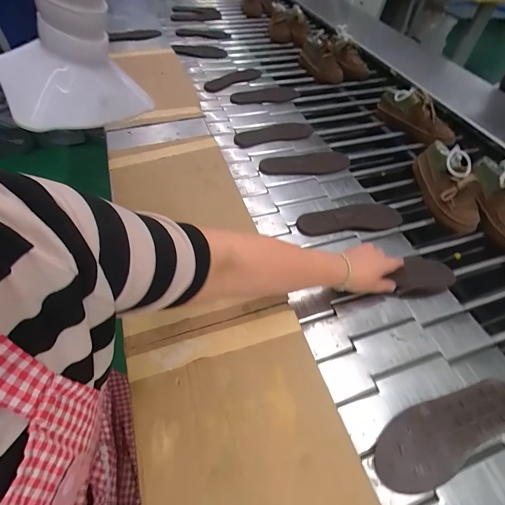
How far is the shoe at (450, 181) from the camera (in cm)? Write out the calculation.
Opposite edges: (432, 143), (469, 233)
Physical span across the view ≈ 22.0 cm
Span in the image = √((469 - 432)² + (233 - 143)²) = 97 px
Focal length ≈ 290 px
Distance = focal length · physical span / span in the image = 290 · 22.0 / 97 = 65.8 cm
